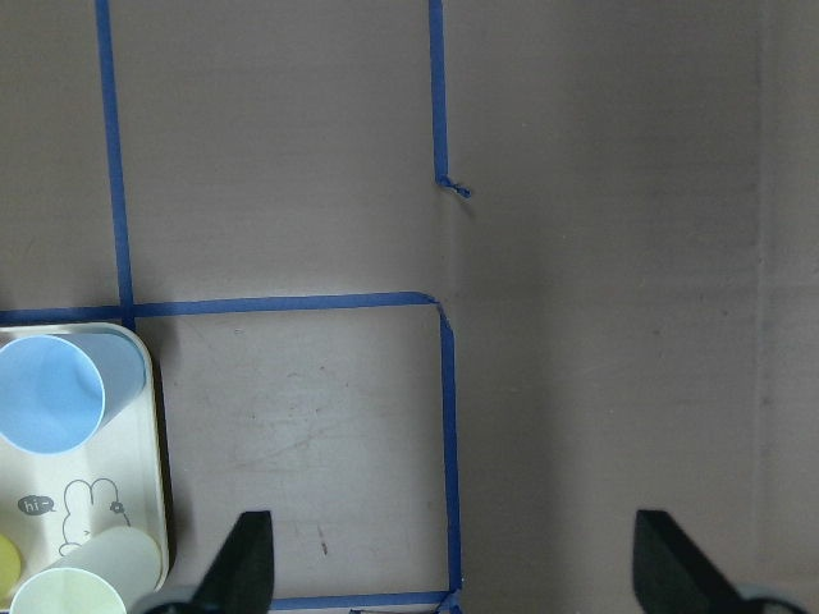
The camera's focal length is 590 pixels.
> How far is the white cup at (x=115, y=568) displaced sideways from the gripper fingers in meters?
left 0.214 meters
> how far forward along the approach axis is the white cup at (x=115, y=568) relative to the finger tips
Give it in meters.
0.222 meters
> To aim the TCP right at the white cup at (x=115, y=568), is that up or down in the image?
down
